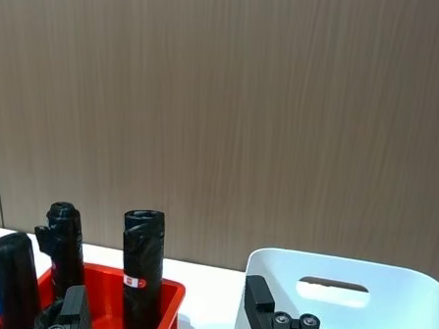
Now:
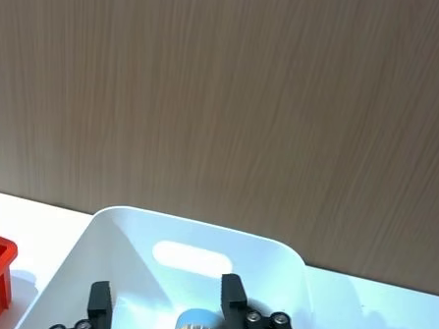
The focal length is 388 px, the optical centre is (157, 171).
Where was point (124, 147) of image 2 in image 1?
[248, 205]
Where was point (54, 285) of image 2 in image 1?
[241, 306]
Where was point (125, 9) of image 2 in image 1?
[248, 96]
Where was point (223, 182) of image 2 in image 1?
[339, 229]
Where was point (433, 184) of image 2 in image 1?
out of view
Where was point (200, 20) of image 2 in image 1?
[311, 98]
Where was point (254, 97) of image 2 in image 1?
[362, 154]
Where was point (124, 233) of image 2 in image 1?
[271, 271]
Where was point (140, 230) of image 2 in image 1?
[286, 268]
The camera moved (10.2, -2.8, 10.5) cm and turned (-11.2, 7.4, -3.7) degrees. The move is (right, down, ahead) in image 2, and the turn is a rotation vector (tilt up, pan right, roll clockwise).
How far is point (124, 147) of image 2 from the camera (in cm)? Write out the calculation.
In image 1: (248, 205)
Lens distortion: small
With the camera's turn undone = (248, 205) rotated by (11.2, -7.4, 3.7) degrees = (196, 133)
Disparity in x = 196 - 124 = 72 px
Pixels from centre = 196 - 157 = 39 px
Depth = (focal length * move right - pixels from centre * move ahead) / disparity = (388 * 10.2 - 39 * 10.5) / 72 = (3957.6 - 409.5) / 72 = 3548.1 / 72 = 49.3 cm
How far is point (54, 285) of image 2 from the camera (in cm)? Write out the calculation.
In image 1: (241, 306)
Lens distortion: small
With the camera's turn undone = (241, 306) rotated by (11.2, -7.4, 3.7) degrees = (181, 227)
Disparity in x = 181 - 54 = 127 px
Pixels from centre = 181 - 157 = 24 px
Depth = (focal length * move right - pixels from centre * move ahead) / disparity = (388 * 10.2 - 24 * 10.5) / 127 = (3957.6 - 252) / 127 = 3705.6 / 127 = 29.2 cm
